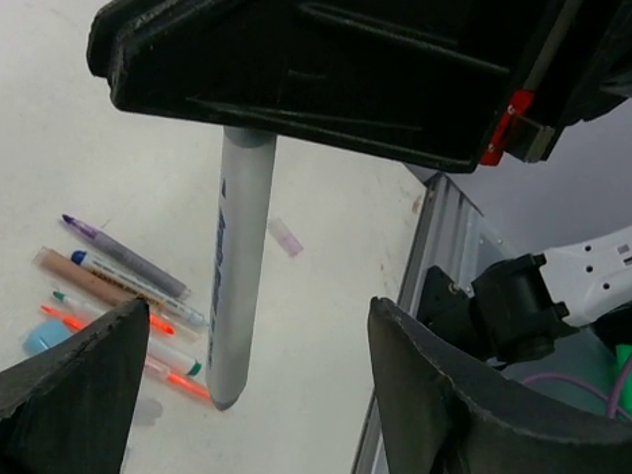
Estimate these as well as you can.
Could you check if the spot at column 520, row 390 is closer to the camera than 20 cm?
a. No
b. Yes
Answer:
b. Yes
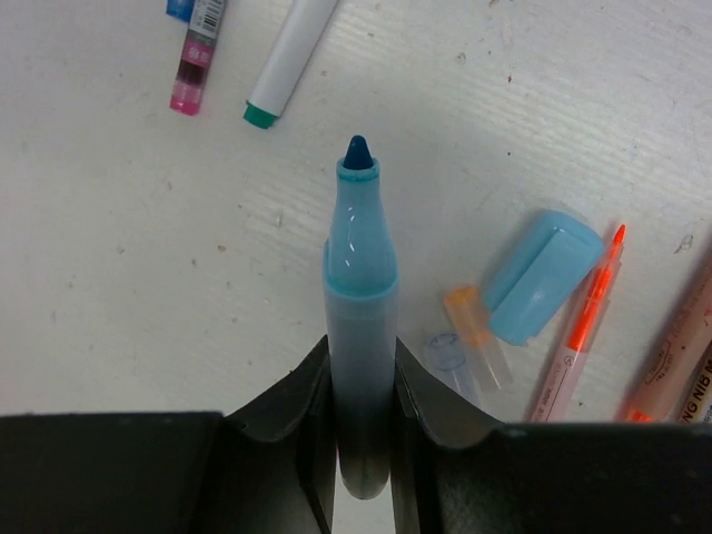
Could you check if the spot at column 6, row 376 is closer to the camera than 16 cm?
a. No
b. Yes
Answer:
a. No
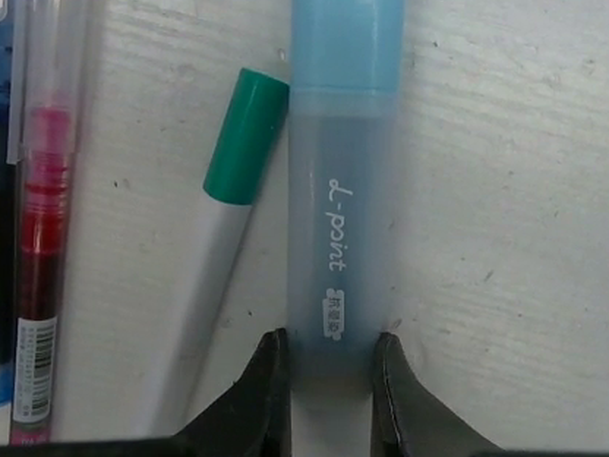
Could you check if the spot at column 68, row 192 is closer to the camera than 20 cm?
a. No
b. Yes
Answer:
b. Yes
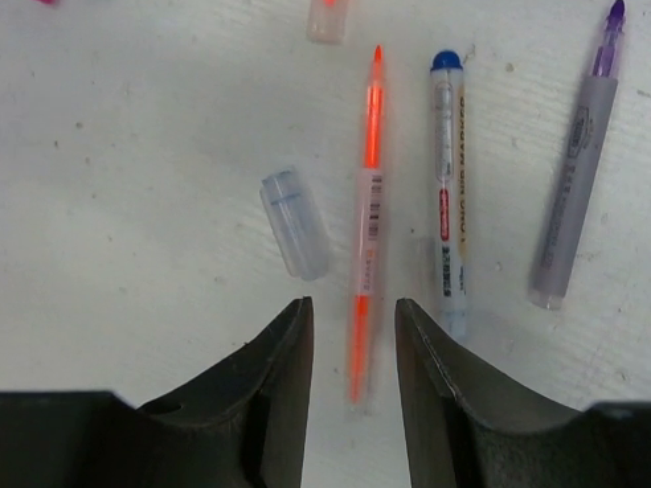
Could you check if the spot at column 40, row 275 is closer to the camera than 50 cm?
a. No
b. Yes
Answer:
b. Yes
